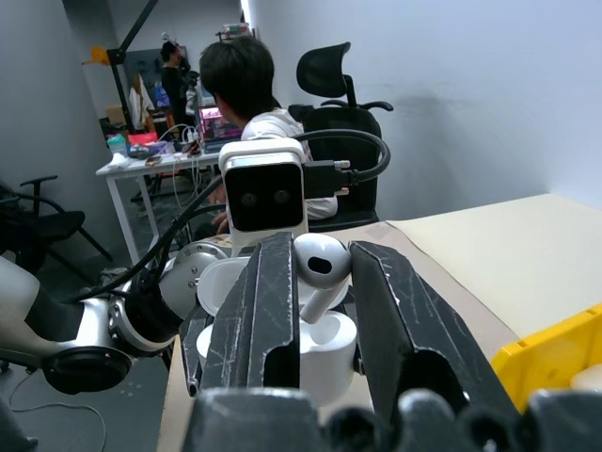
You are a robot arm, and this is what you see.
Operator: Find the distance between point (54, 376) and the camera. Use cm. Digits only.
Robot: 29.2
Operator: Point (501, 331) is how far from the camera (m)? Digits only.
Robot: 0.415
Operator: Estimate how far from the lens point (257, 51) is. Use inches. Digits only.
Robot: 40.0
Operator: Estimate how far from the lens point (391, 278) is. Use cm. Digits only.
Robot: 7.4
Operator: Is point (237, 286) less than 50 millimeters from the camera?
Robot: No
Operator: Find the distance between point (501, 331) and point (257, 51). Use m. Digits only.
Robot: 0.916
